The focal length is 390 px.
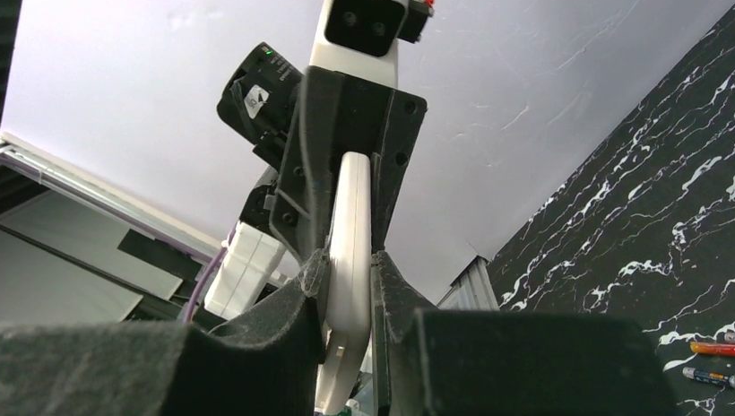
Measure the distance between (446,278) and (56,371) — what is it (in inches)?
33.53

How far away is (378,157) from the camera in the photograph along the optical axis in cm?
22.0

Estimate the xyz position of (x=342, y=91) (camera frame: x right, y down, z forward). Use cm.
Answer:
(-1.4, -6.6, 22.0)

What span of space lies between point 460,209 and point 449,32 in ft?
1.060

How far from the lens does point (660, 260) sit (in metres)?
0.459

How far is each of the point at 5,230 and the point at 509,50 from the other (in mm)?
3595

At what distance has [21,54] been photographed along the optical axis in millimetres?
680

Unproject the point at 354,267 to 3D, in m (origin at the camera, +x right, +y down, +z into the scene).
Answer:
(-0.005, 0.022, 0.141)

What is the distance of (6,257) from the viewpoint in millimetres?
2696

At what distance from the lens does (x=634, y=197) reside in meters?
0.545

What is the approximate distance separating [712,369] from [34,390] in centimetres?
49.9

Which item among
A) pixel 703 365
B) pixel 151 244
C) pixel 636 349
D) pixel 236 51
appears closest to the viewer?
pixel 636 349

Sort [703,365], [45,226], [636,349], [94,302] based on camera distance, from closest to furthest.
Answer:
[636,349] → [703,365] → [94,302] → [45,226]

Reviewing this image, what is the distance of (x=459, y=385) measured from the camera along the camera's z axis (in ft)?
0.098

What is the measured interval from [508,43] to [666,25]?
0.796ft

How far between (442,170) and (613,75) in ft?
1.058

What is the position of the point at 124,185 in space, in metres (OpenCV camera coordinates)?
(-0.491, -0.046, 0.783)

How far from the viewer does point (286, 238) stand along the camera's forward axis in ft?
0.748

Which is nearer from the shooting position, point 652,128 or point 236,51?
point 652,128

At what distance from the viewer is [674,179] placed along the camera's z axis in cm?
50.0

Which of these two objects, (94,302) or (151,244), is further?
(94,302)

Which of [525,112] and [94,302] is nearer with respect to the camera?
[525,112]

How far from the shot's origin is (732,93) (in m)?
0.492
